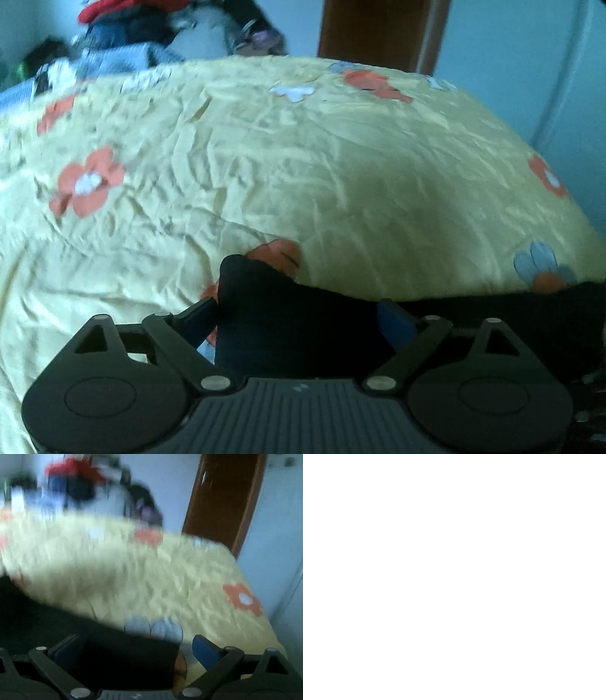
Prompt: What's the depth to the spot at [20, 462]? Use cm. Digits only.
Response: 198.8

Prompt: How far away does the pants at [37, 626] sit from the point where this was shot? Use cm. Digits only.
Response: 14.7

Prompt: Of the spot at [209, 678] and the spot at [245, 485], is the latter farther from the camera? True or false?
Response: True.

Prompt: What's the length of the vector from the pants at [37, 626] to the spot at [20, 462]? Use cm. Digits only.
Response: 322.1

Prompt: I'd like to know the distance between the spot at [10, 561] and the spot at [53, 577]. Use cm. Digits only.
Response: 12.3

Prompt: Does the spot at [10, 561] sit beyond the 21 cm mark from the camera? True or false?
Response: True.

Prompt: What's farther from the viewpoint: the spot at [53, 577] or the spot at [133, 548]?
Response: spot at [133, 548]

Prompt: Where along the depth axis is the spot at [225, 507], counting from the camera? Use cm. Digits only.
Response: 212.7

